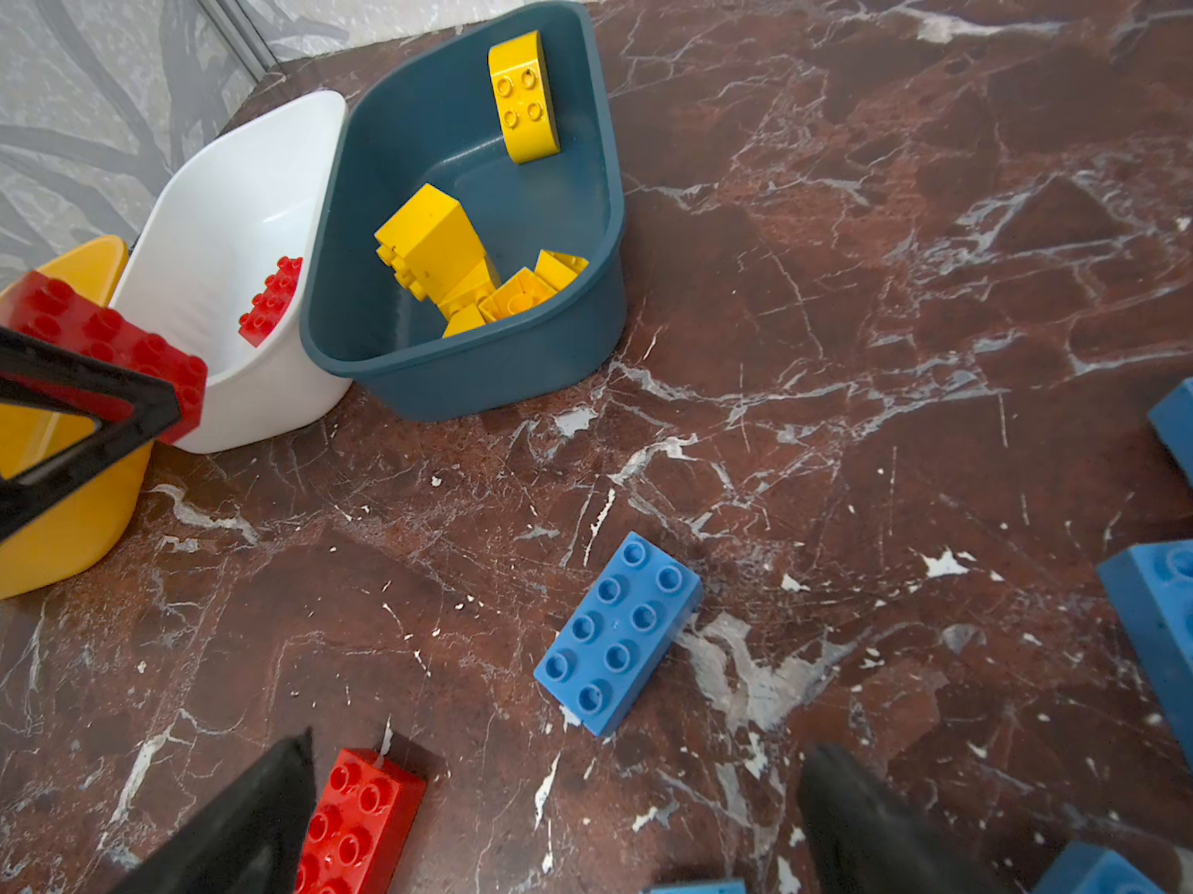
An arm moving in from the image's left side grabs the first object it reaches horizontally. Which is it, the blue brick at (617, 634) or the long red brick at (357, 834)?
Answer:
the long red brick
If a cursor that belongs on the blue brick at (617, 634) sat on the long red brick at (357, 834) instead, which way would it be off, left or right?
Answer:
left
